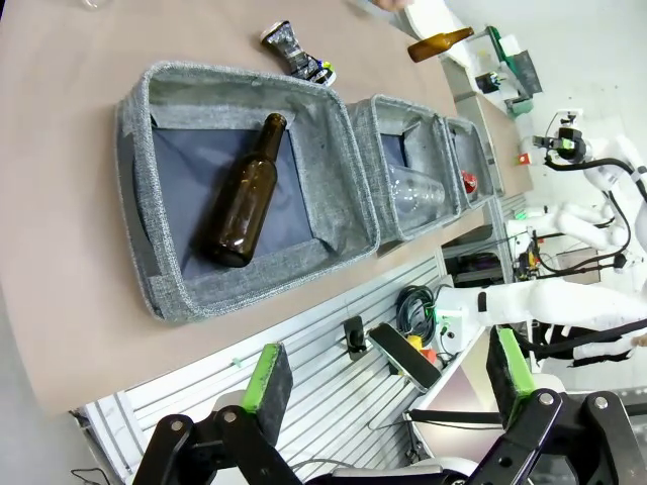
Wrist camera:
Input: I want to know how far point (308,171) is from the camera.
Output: 0.498 m from the camera.
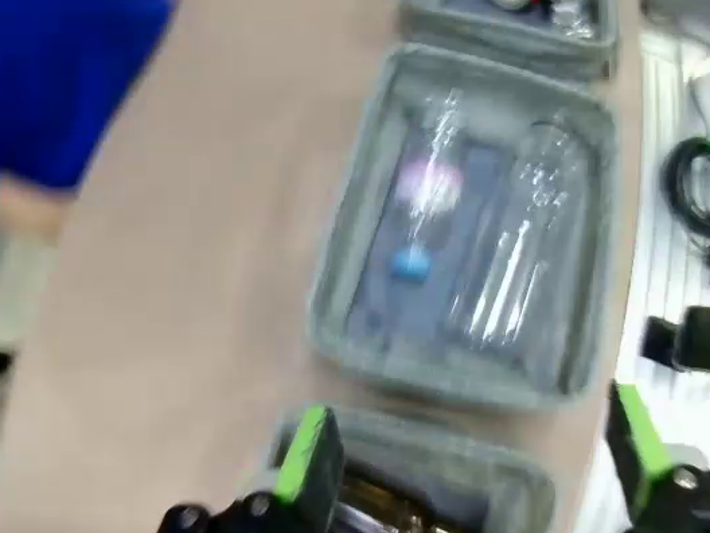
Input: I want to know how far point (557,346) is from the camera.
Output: 0.392 m from the camera.
